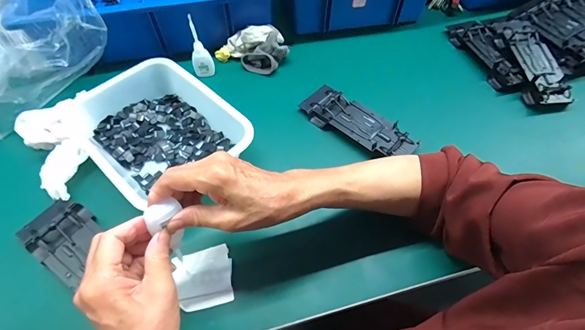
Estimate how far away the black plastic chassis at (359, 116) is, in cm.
52.1
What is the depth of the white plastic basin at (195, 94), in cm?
48.7
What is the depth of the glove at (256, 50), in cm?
60.2
